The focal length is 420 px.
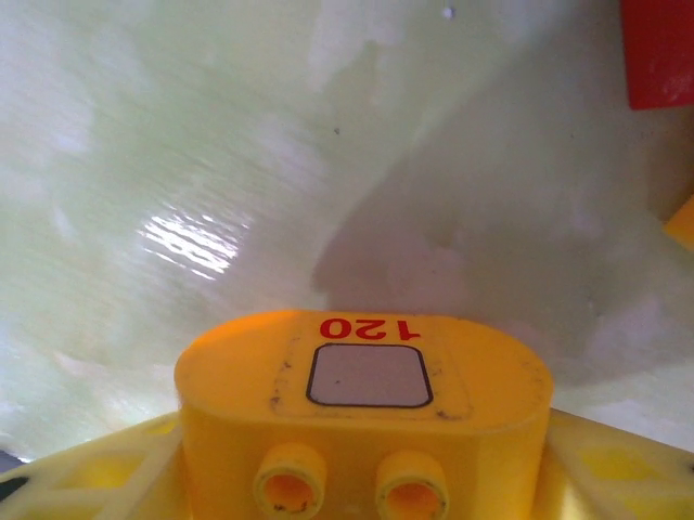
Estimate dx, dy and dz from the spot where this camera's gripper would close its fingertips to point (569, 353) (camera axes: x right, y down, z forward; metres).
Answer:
(0.047, -0.016, 0.000)

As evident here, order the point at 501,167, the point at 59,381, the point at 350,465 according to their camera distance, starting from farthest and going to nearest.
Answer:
the point at 59,381 → the point at 501,167 → the point at 350,465

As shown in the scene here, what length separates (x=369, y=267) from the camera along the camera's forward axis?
0.298ft

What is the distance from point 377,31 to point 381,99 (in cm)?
1.2

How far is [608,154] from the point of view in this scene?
0.264 feet

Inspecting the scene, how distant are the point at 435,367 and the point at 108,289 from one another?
76 millimetres

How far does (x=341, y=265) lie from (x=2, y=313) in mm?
84

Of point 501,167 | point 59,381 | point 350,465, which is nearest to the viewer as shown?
point 350,465

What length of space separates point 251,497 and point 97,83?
0.083m

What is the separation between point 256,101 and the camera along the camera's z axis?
0.083 m

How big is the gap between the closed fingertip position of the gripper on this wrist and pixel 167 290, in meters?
0.053

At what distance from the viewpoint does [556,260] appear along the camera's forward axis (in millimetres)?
87

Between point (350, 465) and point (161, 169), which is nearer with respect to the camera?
point (350, 465)

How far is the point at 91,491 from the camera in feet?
0.197

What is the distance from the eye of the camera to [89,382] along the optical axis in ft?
0.347

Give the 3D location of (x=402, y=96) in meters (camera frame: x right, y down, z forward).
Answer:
(0.010, -0.031, 0.081)

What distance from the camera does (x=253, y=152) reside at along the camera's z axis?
0.086 m

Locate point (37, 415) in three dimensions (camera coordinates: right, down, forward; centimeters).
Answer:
(-8.3, 4.1, 11.0)

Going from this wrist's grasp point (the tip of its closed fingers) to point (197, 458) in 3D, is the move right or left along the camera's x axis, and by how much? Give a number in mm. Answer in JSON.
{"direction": "left", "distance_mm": 25}

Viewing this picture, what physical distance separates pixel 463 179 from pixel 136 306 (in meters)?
0.079

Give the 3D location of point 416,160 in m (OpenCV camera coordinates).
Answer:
(0.013, -0.020, 0.084)

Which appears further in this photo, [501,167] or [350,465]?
[501,167]

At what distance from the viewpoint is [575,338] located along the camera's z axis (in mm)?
92

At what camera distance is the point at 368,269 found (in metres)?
0.091

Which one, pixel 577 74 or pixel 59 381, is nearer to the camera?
pixel 577 74
